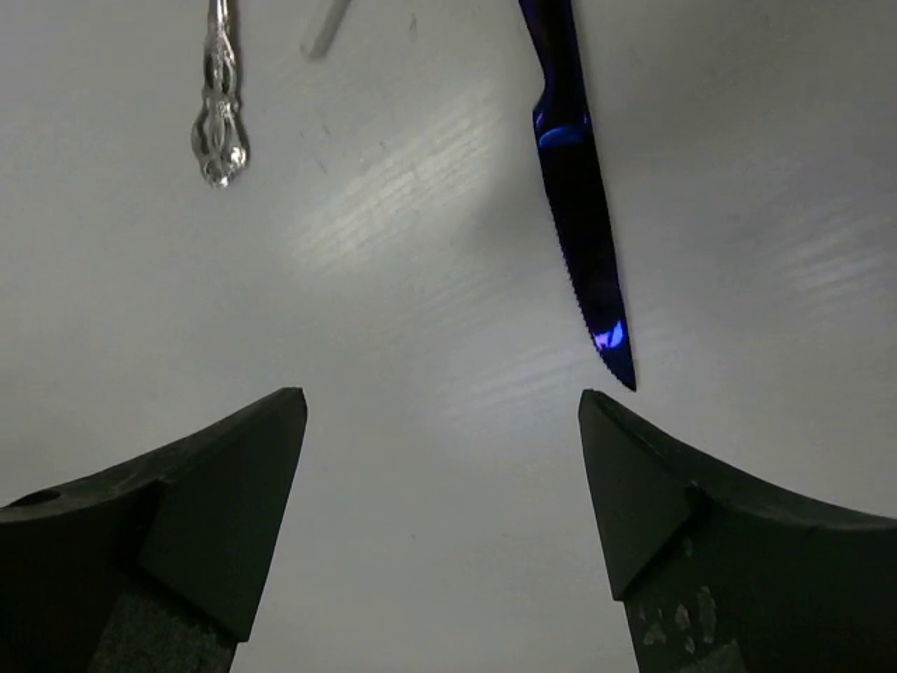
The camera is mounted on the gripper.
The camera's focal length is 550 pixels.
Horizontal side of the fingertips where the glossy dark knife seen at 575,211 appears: right
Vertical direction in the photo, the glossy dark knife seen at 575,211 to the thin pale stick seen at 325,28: up.
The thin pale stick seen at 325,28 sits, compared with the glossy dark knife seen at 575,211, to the left in the photo.
